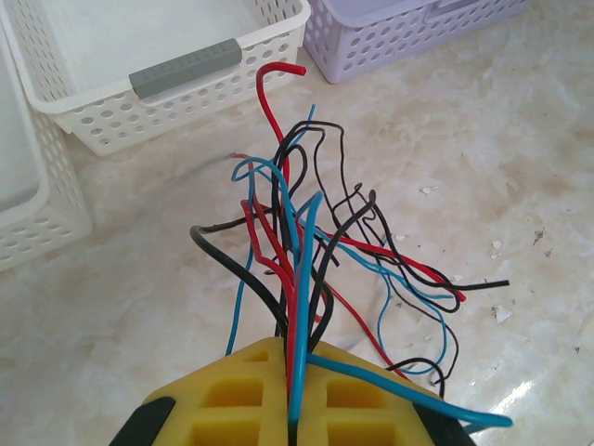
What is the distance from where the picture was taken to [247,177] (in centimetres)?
31.5

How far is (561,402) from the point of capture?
0.265 metres

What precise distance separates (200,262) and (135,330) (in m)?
0.068

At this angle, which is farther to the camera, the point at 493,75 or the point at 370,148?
the point at 493,75

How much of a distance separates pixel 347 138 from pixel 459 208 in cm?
11.6

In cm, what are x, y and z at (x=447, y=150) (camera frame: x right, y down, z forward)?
(14.4, -6.9, 33.3)

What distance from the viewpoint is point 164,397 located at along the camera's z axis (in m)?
0.064

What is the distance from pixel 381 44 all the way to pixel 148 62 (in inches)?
8.67

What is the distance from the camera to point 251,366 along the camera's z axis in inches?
3.00

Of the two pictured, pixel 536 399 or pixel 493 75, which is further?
pixel 493 75

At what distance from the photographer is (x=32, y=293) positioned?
277mm

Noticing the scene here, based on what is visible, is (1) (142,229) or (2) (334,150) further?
(2) (334,150)

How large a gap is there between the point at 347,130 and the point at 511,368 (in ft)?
0.770

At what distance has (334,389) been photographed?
72mm

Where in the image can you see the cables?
(305, 242)

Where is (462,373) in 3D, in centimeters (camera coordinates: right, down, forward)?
(12.8, 10.9, 26.9)

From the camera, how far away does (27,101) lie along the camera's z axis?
24.1 cm

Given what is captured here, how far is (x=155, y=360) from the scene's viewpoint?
26.5 cm
